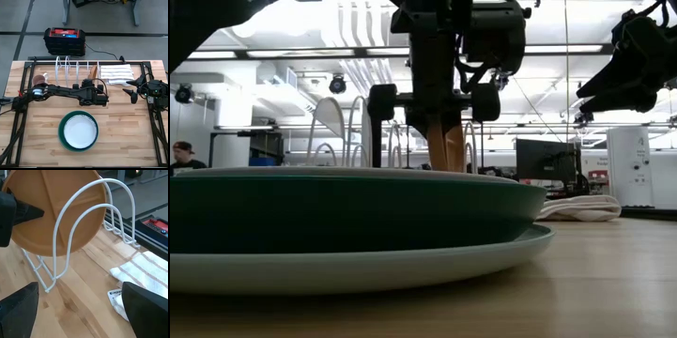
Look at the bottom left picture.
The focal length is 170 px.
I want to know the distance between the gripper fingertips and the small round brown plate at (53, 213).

about 8.6 in

